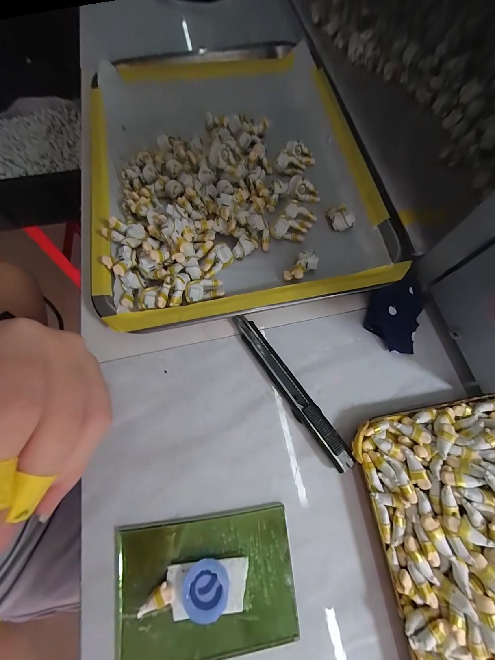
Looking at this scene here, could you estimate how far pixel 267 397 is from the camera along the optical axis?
0.189 metres

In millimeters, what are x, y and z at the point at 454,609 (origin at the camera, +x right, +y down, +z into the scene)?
(108, 146, 130)

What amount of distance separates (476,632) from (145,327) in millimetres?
252

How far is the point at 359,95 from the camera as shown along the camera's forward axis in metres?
0.302

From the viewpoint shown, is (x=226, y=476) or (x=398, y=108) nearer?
(x=226, y=476)

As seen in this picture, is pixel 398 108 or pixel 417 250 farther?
pixel 398 108

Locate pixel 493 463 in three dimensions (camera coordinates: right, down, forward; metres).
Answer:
(0.149, 0.081, 0.151)

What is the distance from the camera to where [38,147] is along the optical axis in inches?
24.33

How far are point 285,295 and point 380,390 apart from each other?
0.336 feet

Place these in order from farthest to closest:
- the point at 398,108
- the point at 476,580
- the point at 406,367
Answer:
the point at 398,108 → the point at 406,367 → the point at 476,580

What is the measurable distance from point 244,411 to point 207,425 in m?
0.029

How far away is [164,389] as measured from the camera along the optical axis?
191 millimetres

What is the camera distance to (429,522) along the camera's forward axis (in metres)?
0.143

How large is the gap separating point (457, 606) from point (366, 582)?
0.044 meters

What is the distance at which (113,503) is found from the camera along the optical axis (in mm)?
166

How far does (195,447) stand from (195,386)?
0.043 meters

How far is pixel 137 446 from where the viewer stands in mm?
176

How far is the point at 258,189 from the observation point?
0.239 m

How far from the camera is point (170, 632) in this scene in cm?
14.2

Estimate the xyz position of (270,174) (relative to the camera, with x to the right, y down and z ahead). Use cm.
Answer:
(2.3, -16.2, 25.9)

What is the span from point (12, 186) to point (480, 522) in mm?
788

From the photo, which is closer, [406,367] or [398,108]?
[406,367]

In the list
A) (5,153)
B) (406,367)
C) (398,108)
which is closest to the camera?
(406,367)
